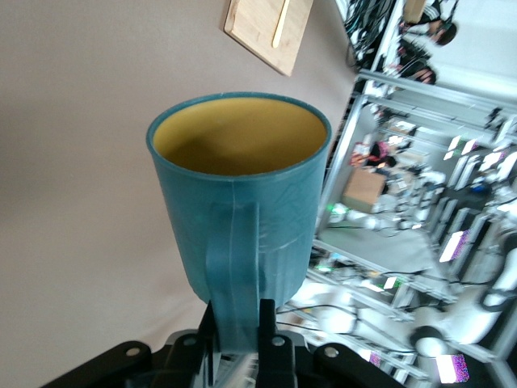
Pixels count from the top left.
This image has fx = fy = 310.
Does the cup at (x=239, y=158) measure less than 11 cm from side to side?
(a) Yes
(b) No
a

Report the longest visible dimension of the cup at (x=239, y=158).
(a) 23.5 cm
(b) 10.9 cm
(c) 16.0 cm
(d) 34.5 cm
b

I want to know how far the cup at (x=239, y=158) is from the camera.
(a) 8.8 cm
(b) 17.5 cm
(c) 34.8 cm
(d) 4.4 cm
b

